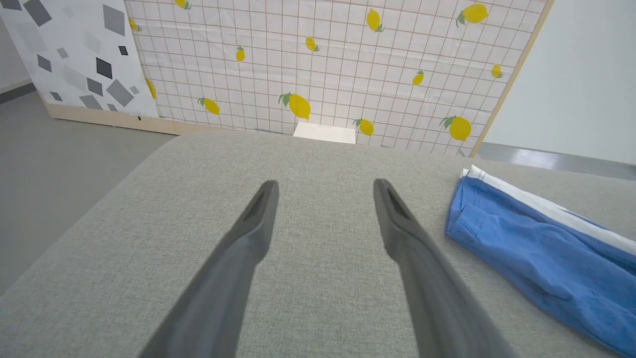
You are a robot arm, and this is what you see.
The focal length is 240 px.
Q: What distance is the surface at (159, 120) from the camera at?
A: Its depth is about 97.8 centimetres.
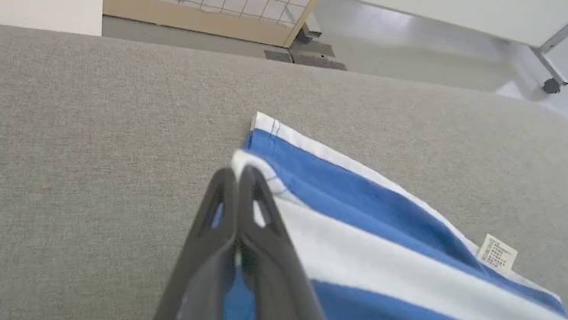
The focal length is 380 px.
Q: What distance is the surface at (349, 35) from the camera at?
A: Its depth is about 115.8 centimetres.
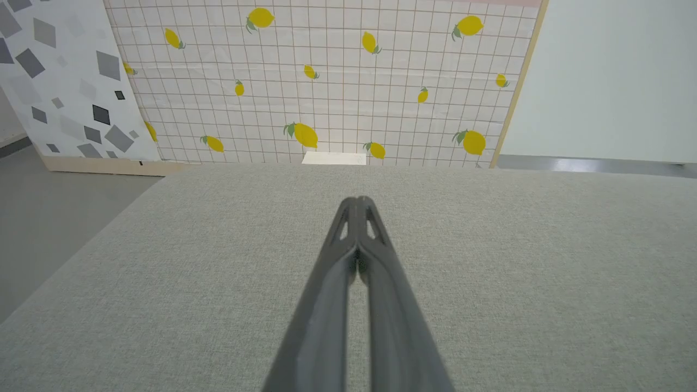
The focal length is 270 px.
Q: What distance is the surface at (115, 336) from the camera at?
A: Its depth is about 20.1 centimetres.
